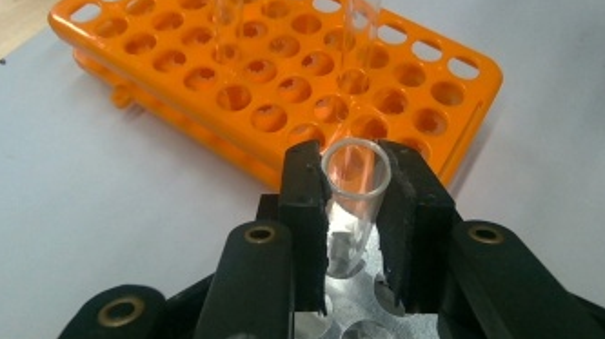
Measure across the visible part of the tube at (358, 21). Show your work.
Physical span ≈ 1.5 cm
Edges: (344, 19), (377, 24)
Span in the image = √((377 − 344)² + (24 − 19)²) = 33 px
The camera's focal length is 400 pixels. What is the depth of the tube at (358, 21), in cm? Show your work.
Depth = focal length × physical span ÷ span in the image = 400 × 1.5 ÷ 33 = 18.2 cm
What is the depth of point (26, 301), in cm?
19.9
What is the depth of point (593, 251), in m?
0.217
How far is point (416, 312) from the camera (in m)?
0.085
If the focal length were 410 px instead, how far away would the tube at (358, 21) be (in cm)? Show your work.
Depth = focal length × physical span ÷ span in the image = 410 × 1.5 ÷ 33 = 18.6 cm
